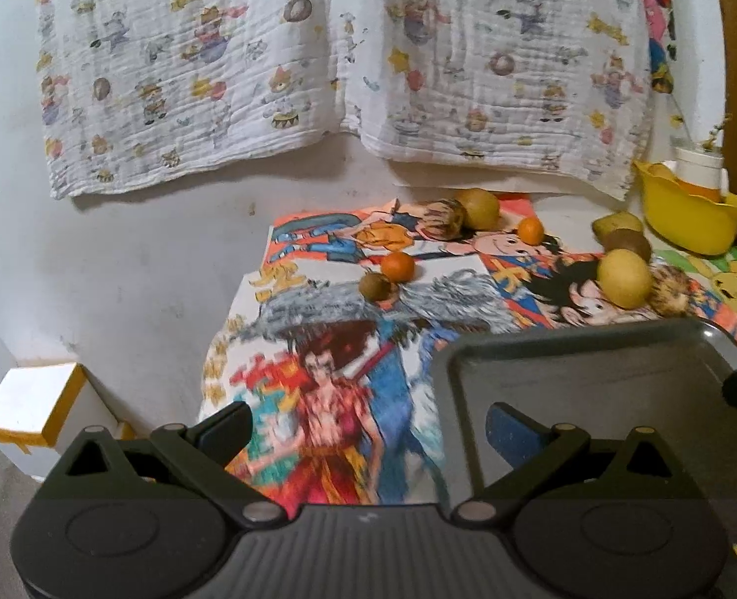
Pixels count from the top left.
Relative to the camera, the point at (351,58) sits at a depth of 37.1 centimetres.
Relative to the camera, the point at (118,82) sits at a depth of 36.2 centimetres.
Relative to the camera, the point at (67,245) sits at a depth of 50.8 centimetres.
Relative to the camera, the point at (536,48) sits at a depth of 36.6 centimetres.
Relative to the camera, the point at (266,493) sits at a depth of 18.3 centimetres.
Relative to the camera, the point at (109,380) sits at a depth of 69.8 centimetres.
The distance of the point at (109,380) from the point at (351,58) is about 83.1 centimetres.
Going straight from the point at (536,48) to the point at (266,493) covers 56.1 centimetres.
